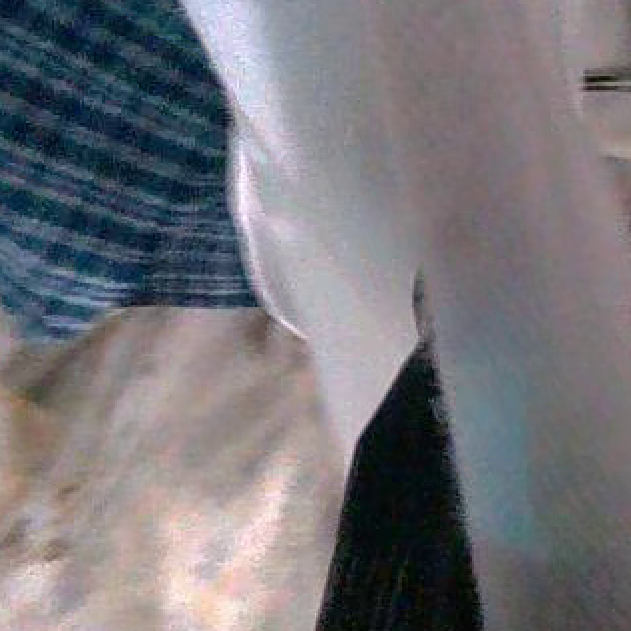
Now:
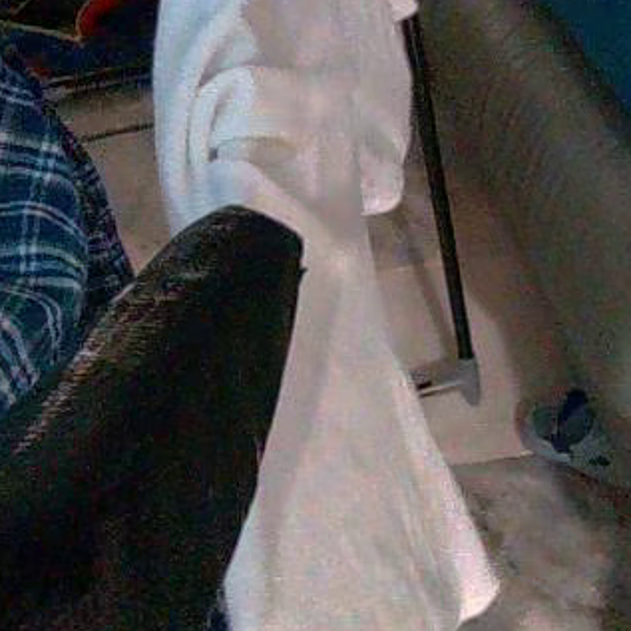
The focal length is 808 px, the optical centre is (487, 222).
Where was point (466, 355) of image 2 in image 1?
out of view
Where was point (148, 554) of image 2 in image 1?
on the gripper
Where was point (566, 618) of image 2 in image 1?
out of view
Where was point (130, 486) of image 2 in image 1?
on the gripper
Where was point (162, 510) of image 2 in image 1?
on the gripper
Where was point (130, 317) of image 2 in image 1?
on the gripper
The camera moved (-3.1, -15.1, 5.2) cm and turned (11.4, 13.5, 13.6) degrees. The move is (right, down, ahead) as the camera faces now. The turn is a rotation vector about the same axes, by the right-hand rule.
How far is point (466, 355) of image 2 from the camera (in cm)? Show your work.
Match in image 1: out of view, so can't triangulate
Depth ~ 86.0 cm
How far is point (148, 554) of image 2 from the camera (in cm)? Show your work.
Match in image 1: it moves with the camera, so can't triangulate
Depth ~ 6.4 cm
